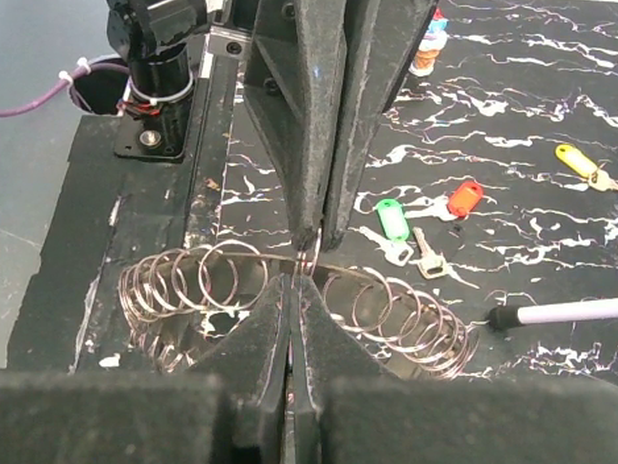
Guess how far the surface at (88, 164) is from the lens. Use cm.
49.9 centimeters.
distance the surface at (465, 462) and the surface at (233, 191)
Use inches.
18.7 inches.
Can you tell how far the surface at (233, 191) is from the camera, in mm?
496 millimeters.
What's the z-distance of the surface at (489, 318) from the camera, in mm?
445 millimeters.
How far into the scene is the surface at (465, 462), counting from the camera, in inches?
1.2 inches.
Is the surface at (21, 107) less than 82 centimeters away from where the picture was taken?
Yes.
